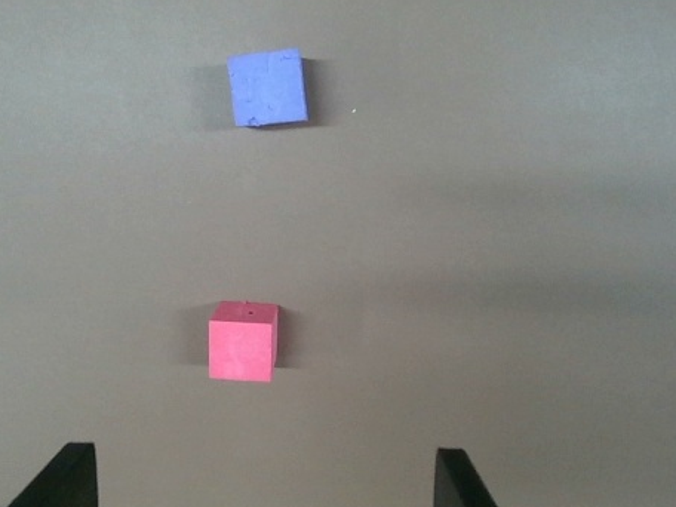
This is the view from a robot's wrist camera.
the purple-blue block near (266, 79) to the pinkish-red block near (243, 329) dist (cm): 23
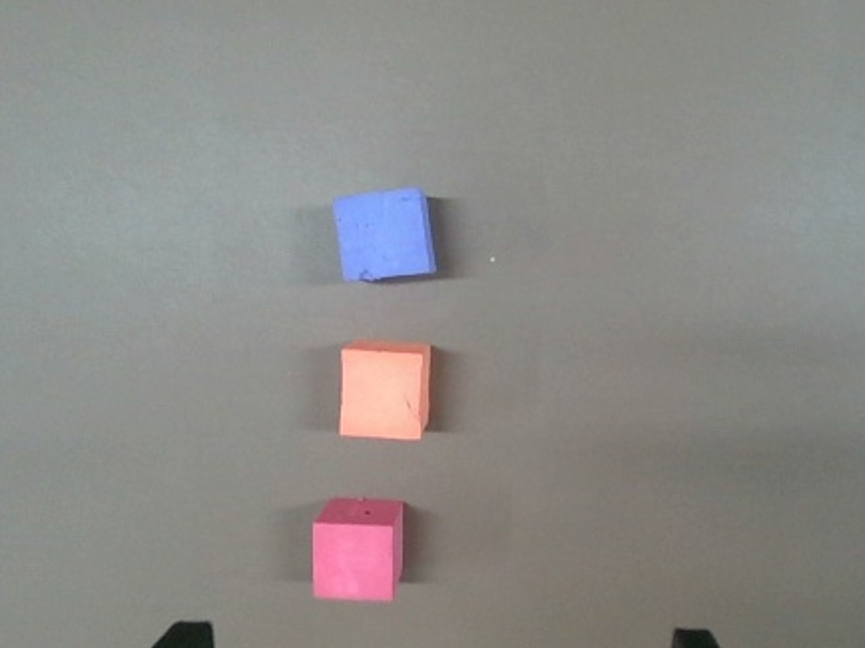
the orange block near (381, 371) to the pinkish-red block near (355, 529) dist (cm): 12
